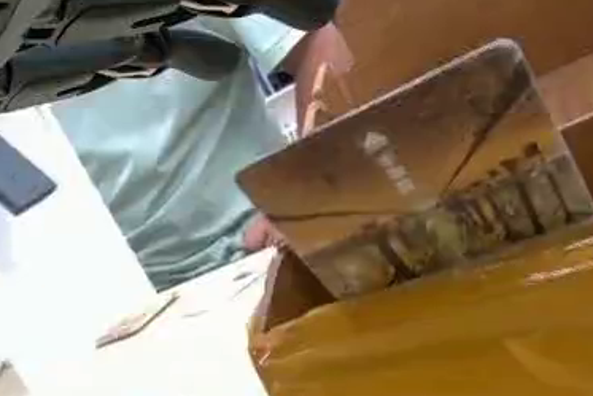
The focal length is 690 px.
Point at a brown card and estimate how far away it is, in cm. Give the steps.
Pixel: (436, 178)
Edges: (293, 249), (552, 124)
Apparent size = √((552 − 293)² + (249 − 124)²) = 288 px
Physical size ≈ 5.4 cm
Distance = focal length × physical size / apparent size = 690 × 5.4 / 288 = 12.9 cm
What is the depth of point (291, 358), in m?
0.149
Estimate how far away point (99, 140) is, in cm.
99.7
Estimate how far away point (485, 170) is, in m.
0.122
